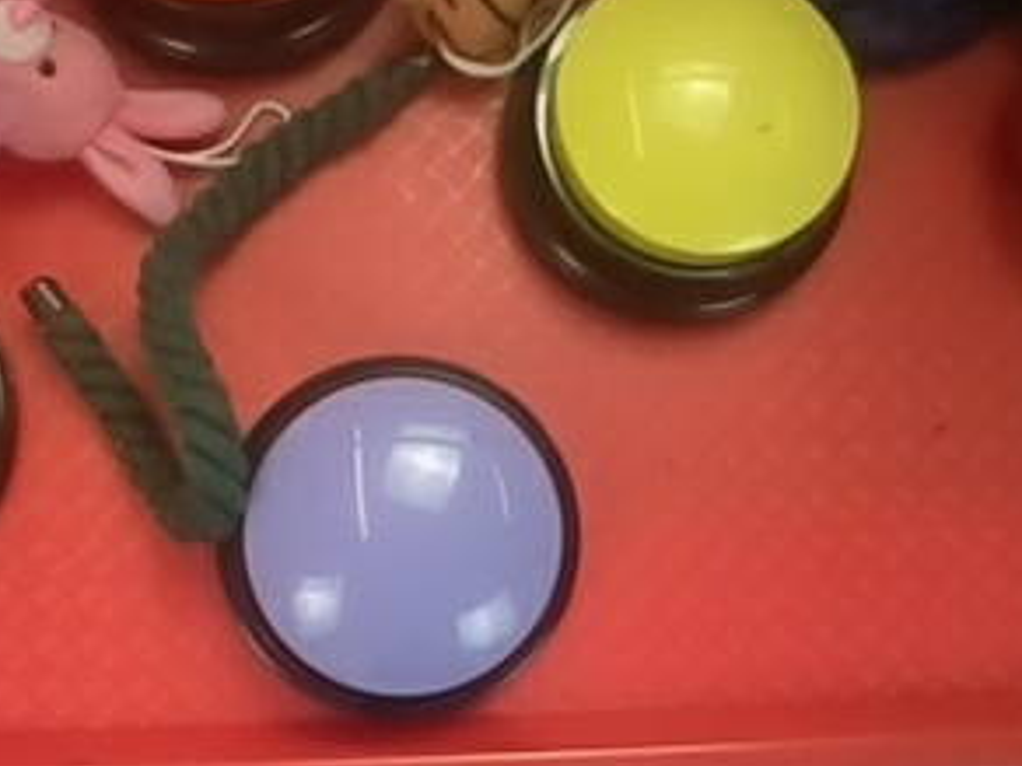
1. I need the width of the yellow domed button. In cm, please. Tell me briefly.
Around 7.2 cm, I'd say.
2. Work out how far the red plastic tray is from the camera's viewpoint. In cm, please. Tell me briefly.
Around 28.9 cm.
3. What is the distance between the camera and the yellow domed button (cm)? Tell me briefly.
Close to 26.1 cm.
